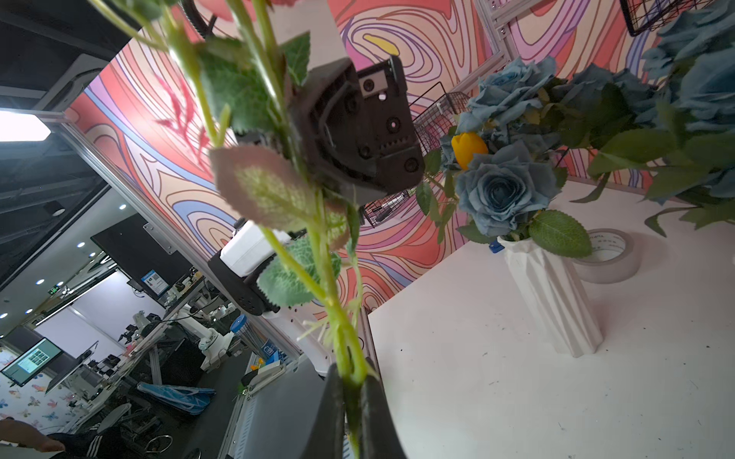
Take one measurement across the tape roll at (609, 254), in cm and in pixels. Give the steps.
Real size ~ 10.8 cm
Opposite edges: (605, 228), (607, 283)
Size in pixels = sqrt((607 - 605)**2 + (283 - 228)**2) = 55 px
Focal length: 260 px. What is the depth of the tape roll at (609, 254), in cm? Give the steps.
Distance from the camera = focal length * real size / size in pixels = 260 * 10.8 / 55 = 51.1 cm
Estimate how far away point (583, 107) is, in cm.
25.1
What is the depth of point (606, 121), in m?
0.246
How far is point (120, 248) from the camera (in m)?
0.709
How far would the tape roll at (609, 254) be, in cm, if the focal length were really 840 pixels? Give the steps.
Distance from the camera = focal length * real size / size in pixels = 840 * 10.8 / 55 = 164.9 cm
